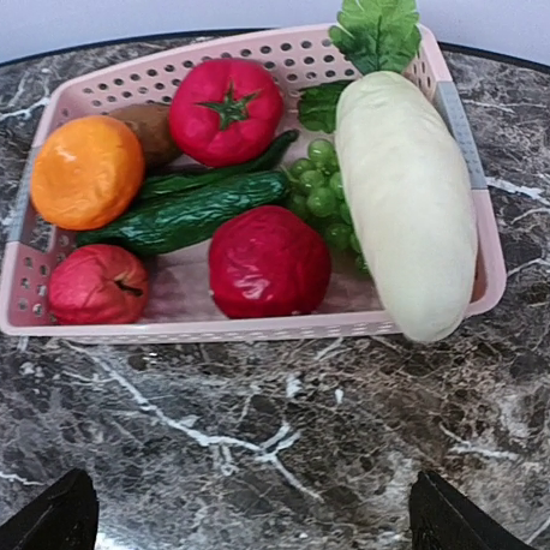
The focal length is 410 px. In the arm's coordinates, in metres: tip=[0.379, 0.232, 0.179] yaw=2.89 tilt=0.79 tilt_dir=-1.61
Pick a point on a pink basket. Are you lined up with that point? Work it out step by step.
Pink basket: at (239, 324)
Where the gripper would land if it went straight down: (308, 450)
Gap right in the picture ≈ -0.025 m
Gap up in the picture ≈ 0.065 m
Picture right, in the arm's axes = (cos(yaw), sin(yaw)) = (cos(2.89), sin(2.89)) = (-0.969, 0.249)
Picture up, in the arm's axes = (-sin(yaw), cos(yaw)) = (-0.249, -0.969)
Move = gap right · picture right + gap up · picture up = -0.025 · (-0.969, 0.249) + 0.065 · (-0.249, -0.969) = (0.008, -0.069) m
Goal = tip + move = (0.379, 0.232) + (0.008, -0.069) = (0.387, 0.163) m
Length of the move = √(0.008² + (-0.069)²) = 0.069 m
Lined up (within 0.02 m)? 0.069 ≥ 0.02, so no
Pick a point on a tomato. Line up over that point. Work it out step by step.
Tomato: at (226, 109)
Where the gripper would land if it went straight down: (308, 450)
Gap right in the picture ≈ -0.037 m
Gap up in the picture ≈ 0.209 m
Picture right, in the arm's axes = (cos(yaw), sin(yaw)) = (cos(2.89), sin(2.89)) = (-0.969, 0.249)
Picture up, in the arm's axes = (-sin(yaw), cos(yaw)) = (-0.249, -0.969)
Move = gap right · picture right + gap up · picture up = -0.037 · (-0.969, 0.249) + 0.209 · (-0.249, -0.969) = (-0.016, -0.212) m
Goal = tip + move = (0.379, 0.232) + (-0.016, -0.212) = (0.363, 0.020) m
Length of the move = √((-0.016)² + (-0.212)²) = 0.213 m
Lined up before moving (within 0.02 m)? 0.213 ≥ 0.02, so no
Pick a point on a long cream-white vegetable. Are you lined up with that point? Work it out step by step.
Long cream-white vegetable: at (404, 198)
Where the gripper would land if it went straight down: (308, 450)
Gap right in the picture ≈ 0.053 m
Gap up in the picture ≈ 0.106 m
Picture right, in the arm's axes = (cos(yaw), sin(yaw)) = (cos(2.89), sin(2.89)) = (-0.969, 0.249)
Picture up, in the arm's axes = (-sin(yaw), cos(yaw)) = (-0.249, -0.969)
Move = gap right · picture right + gap up · picture up = 0.053 · (-0.969, 0.249) + 0.106 · (-0.249, -0.969) = (-0.078, -0.090) m
Goal = tip + move = (0.379, 0.232) + (-0.078, -0.090) = (0.301, 0.142) m
Length of the move = √((-0.078)² + (-0.090)²) = 0.119 m
Lined up (within 0.02 m)? 0.119 ≥ 0.02, so no
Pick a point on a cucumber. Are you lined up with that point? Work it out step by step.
Cucumber: at (192, 210)
Where the gripper would land if it went straight down: (308, 450)
Gap right in the picture ≈ -0.064 m
Gap up in the picture ≈ 0.150 m
Picture right, in the arm's axes = (cos(yaw), sin(yaw)) = (cos(2.89), sin(2.89)) = (-0.969, 0.249)
Picture up, in the arm's axes = (-sin(yaw), cos(yaw)) = (-0.249, -0.969)
Move = gap right · picture right + gap up · picture up = -0.064 · (-0.969, 0.249) + 0.150 · (-0.249, -0.969) = (0.025, -0.161) m
Goal = tip + move = (0.379, 0.232) + (0.025, -0.161) = (0.404, 0.071) m
Length of the move = √(0.025² + (-0.161)²) = 0.163 m
Lined up (within 0.02 m)? 0.163 ≥ 0.02, so no
